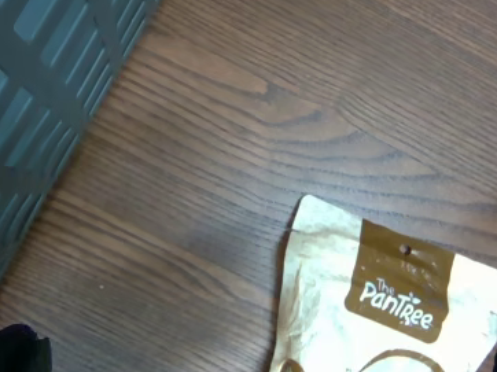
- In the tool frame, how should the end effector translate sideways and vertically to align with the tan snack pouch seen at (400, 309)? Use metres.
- 0.089 metres right and 0.114 metres down
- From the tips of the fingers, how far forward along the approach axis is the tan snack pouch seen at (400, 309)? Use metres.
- 0.147 metres
